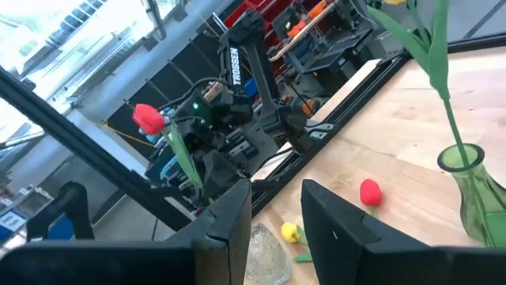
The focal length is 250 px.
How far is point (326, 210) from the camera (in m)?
0.076
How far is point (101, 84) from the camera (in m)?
4.068
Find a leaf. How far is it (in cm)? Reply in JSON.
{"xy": [401, 34], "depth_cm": 23.3}
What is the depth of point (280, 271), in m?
0.438
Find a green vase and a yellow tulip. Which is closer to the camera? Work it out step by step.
Green vase: pixel (482, 192), depth ≈ 24.4 cm
Yellow tulip: pixel (290, 234), depth ≈ 47.2 cm
Compare the depths: 24.4 < 47.2
Answer: green vase
